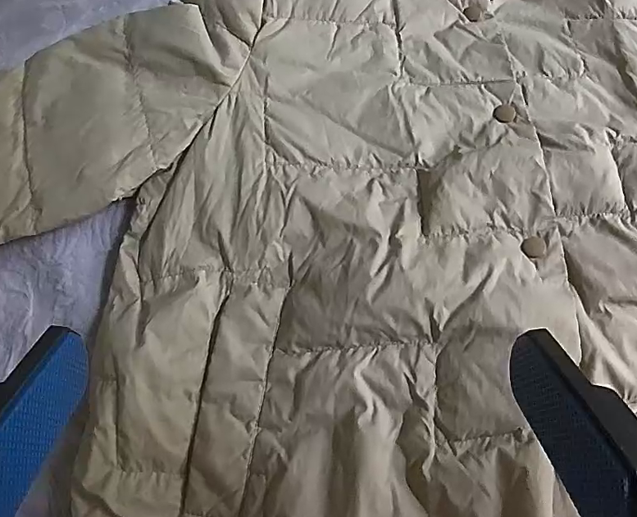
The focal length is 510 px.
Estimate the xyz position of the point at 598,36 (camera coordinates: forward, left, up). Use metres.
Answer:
(0.347, -0.238, 0.176)

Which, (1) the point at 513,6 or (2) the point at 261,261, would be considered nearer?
(2) the point at 261,261

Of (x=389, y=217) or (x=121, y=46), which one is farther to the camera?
(x=121, y=46)

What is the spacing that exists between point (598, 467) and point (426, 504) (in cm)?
20.1

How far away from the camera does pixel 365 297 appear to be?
285mm

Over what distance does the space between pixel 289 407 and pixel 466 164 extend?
0.607ft

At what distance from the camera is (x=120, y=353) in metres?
0.291

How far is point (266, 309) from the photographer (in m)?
0.306

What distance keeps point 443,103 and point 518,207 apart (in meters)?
0.097

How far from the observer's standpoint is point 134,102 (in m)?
0.342

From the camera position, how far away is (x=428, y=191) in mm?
314

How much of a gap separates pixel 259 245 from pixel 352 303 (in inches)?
2.82

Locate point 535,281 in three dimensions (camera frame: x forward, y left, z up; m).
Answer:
(0.282, -0.129, -0.017)

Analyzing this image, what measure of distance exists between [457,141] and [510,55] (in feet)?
0.322

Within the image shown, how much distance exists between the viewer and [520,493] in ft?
0.775

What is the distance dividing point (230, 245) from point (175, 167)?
75 millimetres

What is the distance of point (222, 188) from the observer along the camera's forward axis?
0.329 m

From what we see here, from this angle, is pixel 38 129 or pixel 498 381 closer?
pixel 498 381

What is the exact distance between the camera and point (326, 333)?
29.1cm

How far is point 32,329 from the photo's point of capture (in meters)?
0.326

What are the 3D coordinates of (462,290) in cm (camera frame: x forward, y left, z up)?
(28.0, -8.2, -1.9)
